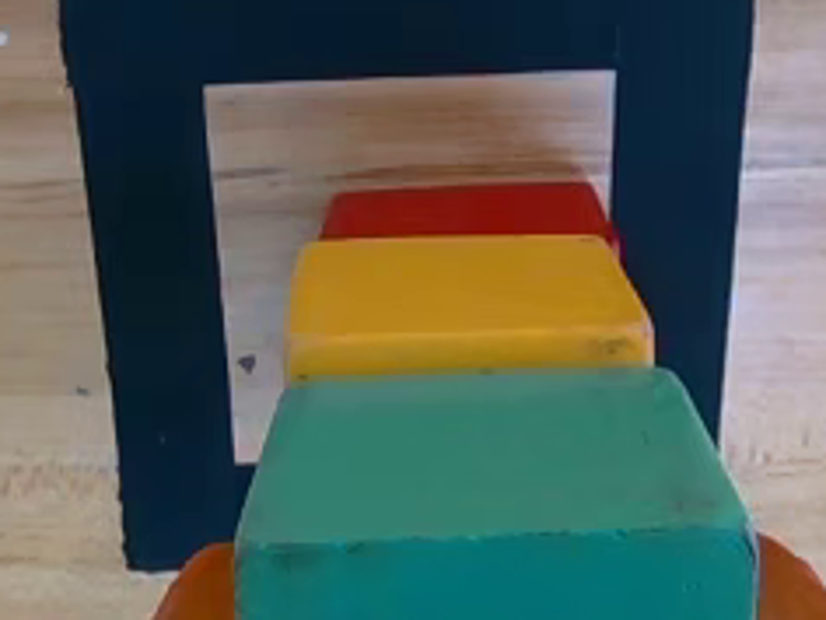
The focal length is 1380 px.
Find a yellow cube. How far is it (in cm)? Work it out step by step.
Pixel: (383, 306)
Opposite edges: (289, 311), (635, 297)
Size in the image = √((635 - 289)² + (311 - 297)²) = 346 px
Actual size ≈ 3.7 cm
Depth = focal length · actual size / size in the image = 1380 · 3.7 / 346 = 14.8 cm
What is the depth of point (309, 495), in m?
0.12
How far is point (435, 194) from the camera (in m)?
0.21
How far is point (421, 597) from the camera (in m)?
0.11
